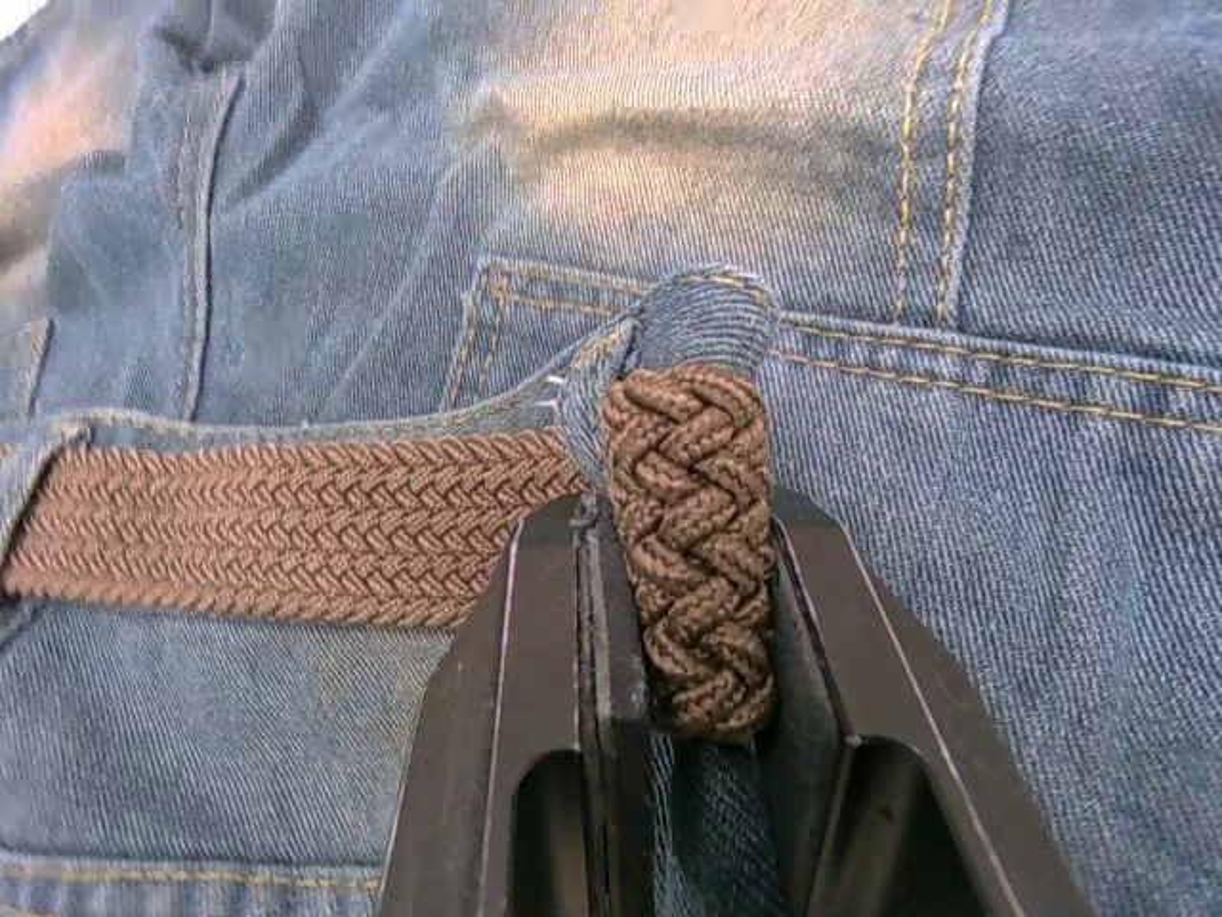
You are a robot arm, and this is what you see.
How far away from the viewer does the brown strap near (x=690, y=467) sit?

3.0 in.

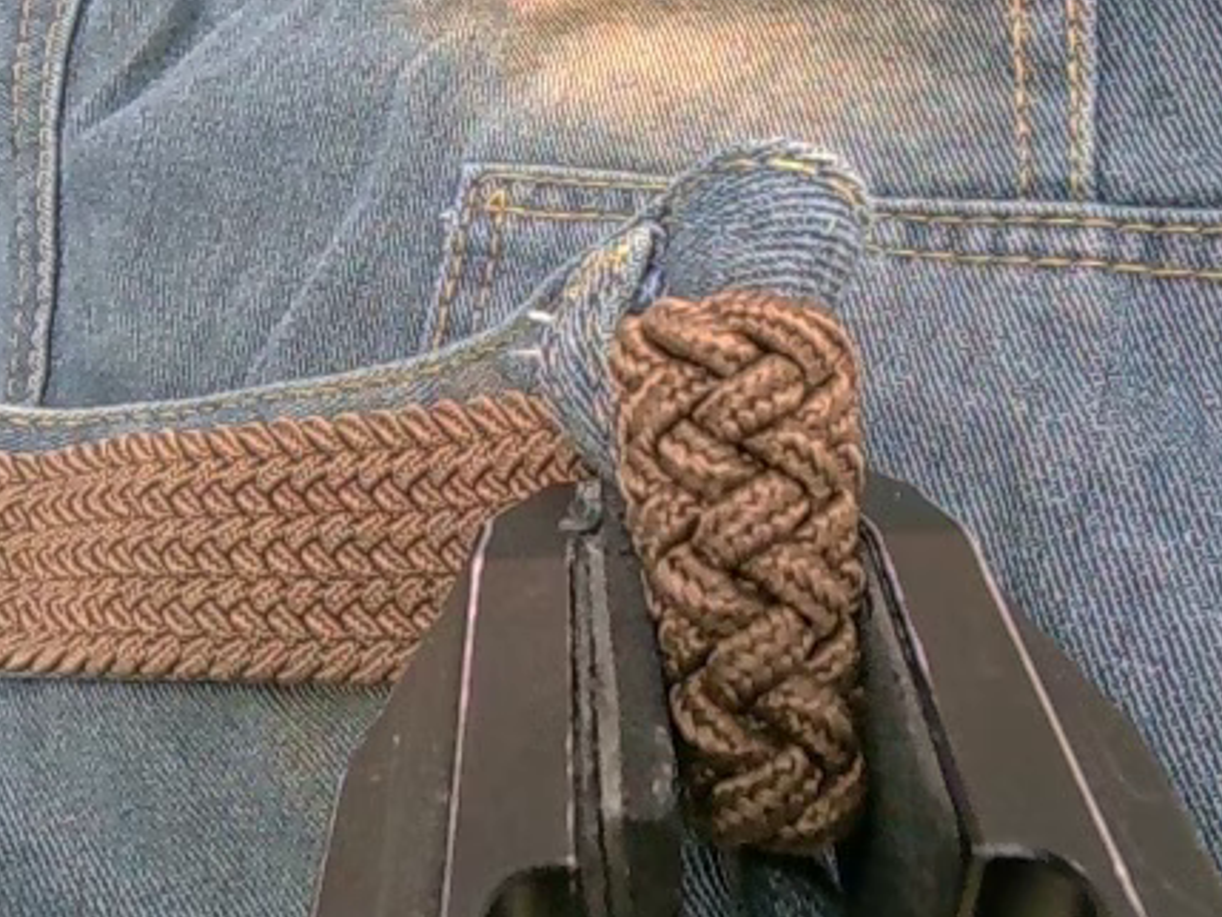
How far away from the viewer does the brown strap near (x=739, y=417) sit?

2.9 in.

